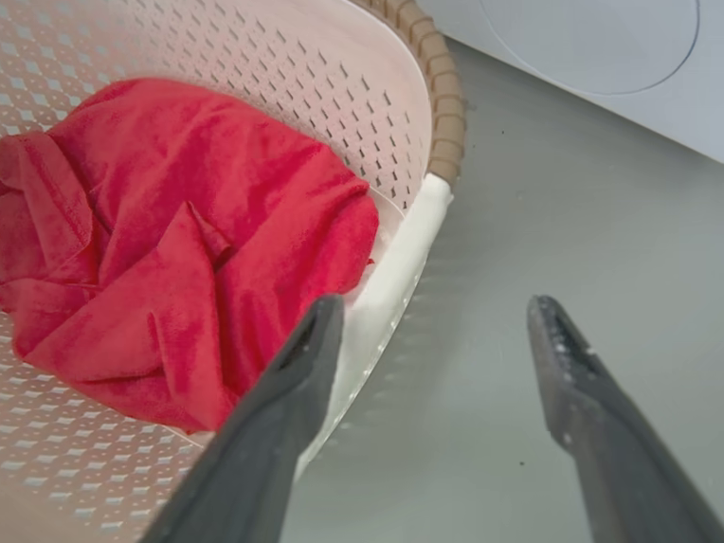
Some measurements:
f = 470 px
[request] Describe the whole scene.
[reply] A light-coloured basket with small holes and a tan wrapped section on its rim fills the left side, with a rumpled red cloth inside it. To the right is a plain grey surface, and a white object with a curved line on it shows in the top right corner. Two dark, blurry gripper jaws reach in from the bottom edge.
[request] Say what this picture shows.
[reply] A pale perforated basket with a crumpled red cloth inside sits on a grey surface, with two dark gripper jaws in the foreground.
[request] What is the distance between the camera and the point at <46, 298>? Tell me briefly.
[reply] Estimated at 29.7 centimetres.
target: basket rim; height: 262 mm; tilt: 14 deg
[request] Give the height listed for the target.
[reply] 262 mm
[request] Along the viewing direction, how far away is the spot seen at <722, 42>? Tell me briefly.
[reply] Estimated at 20.4 centimetres.
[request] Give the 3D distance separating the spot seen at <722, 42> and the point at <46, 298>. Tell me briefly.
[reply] Straight line: 39.2 centimetres.
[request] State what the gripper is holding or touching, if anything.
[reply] The gripper isn't holding anything; its jaws are open and empty.
